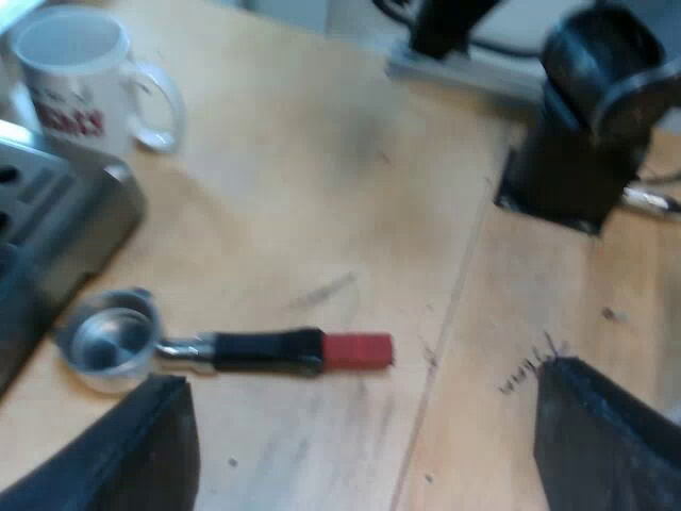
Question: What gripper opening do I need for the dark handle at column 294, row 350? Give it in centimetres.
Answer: 2.4 centimetres

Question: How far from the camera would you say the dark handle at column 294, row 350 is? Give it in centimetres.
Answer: 41.5 centimetres

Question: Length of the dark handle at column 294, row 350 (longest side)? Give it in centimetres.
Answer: 6.8 centimetres

